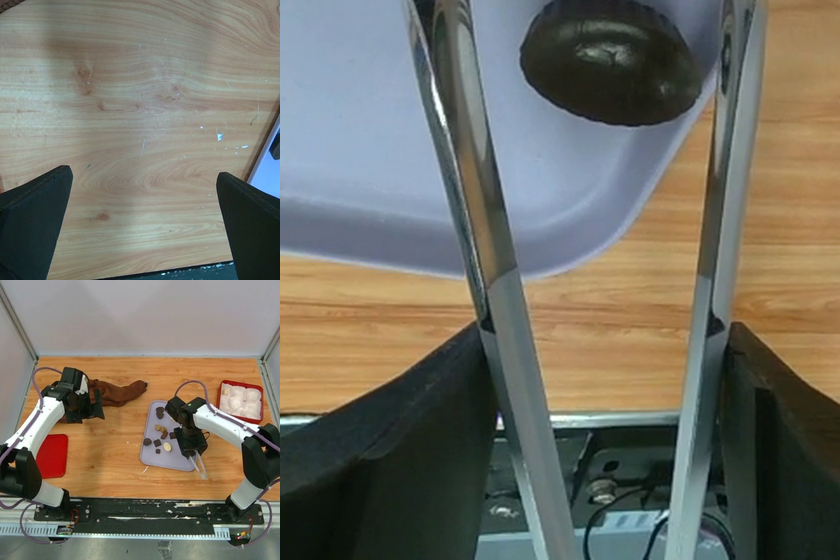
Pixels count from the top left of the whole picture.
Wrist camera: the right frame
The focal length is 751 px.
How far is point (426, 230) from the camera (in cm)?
19.7
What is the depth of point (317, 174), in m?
0.18
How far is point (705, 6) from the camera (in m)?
0.16
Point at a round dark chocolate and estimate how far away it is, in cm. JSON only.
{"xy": [609, 58], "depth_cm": 14.5}
